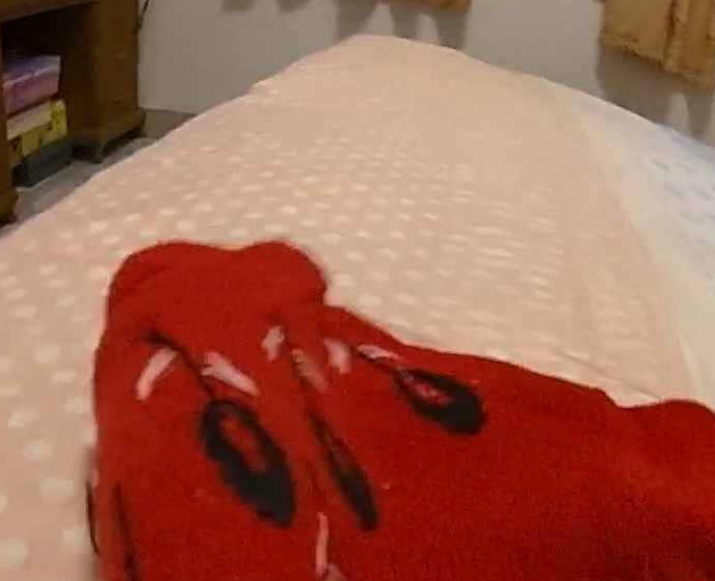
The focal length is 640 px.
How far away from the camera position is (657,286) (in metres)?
0.395

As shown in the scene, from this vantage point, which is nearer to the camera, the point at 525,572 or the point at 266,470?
the point at 266,470

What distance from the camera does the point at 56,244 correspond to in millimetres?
297

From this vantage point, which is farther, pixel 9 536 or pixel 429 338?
pixel 429 338

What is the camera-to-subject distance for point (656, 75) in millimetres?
1945

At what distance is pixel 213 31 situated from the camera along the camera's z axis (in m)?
2.137

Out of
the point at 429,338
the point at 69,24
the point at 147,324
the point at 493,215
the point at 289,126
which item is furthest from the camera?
the point at 69,24

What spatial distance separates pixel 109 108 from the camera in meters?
2.035

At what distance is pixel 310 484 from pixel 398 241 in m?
0.244

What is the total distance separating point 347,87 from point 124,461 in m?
0.654

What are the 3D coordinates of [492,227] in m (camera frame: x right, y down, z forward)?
(0.086, -0.043, 0.399)

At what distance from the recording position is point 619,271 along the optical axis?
0.394m

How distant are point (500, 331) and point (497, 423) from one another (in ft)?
0.406

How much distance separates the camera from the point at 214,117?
533mm

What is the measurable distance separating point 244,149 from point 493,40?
1.824 metres

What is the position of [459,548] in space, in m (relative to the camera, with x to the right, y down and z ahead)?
(0.025, 0.056, 0.133)

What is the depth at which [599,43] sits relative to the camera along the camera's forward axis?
1.943 m

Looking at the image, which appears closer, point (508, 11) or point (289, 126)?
point (289, 126)

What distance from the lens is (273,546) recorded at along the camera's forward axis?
97 millimetres

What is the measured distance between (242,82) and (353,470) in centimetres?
225.7

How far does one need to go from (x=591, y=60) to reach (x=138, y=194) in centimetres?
201.4

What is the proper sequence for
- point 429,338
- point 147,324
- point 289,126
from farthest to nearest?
point 289,126, point 429,338, point 147,324

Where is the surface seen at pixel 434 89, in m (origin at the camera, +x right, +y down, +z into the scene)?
(0.106, -0.259, 0.786)
